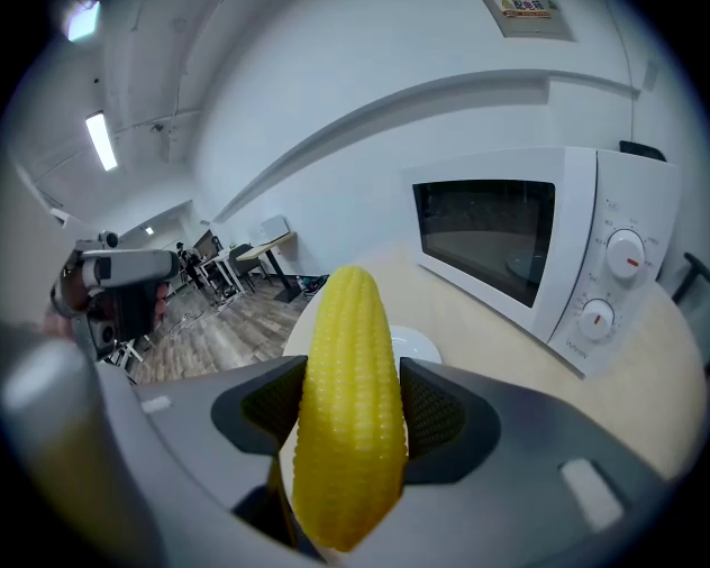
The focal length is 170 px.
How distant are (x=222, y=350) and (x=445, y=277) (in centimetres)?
222.7

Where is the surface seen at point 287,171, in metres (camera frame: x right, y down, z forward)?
(-0.696, -1.147, 1.457)

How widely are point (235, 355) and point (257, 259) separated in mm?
1542

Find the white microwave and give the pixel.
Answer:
(525, 238)

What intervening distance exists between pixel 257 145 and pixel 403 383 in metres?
2.12

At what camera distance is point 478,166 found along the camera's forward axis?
165 millimetres

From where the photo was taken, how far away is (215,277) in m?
3.35

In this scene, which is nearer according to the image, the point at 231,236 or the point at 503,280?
the point at 503,280

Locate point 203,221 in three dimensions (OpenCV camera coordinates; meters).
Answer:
(-3.404, -1.371, 2.914)

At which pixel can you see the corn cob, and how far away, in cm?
[346,421], 6.2 cm

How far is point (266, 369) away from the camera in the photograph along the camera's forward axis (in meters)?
0.07

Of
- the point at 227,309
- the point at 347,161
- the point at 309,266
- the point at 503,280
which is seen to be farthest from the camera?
the point at 227,309

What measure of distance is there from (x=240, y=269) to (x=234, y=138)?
180.0 cm

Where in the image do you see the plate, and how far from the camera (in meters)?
[424, 347], 0.240 meters

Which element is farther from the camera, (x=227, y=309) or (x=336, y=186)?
(x=227, y=309)

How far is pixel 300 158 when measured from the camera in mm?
1303

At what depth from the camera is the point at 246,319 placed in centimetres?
200.1

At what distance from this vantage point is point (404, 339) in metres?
0.27

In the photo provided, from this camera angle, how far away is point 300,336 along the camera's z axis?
0.36 m

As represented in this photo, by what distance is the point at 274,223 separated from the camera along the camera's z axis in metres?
1.77
